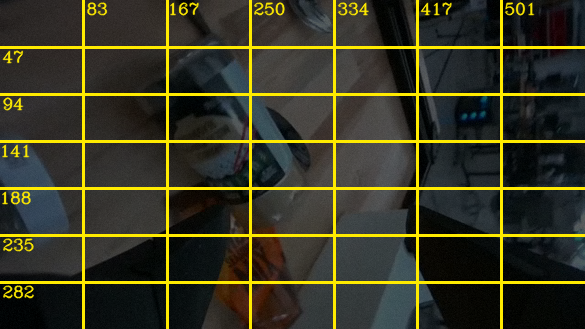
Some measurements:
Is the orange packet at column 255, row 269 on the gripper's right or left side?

Left.

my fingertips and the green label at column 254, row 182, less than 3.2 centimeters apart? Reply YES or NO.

NO.

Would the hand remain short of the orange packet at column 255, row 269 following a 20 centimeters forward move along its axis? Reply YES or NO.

NO.

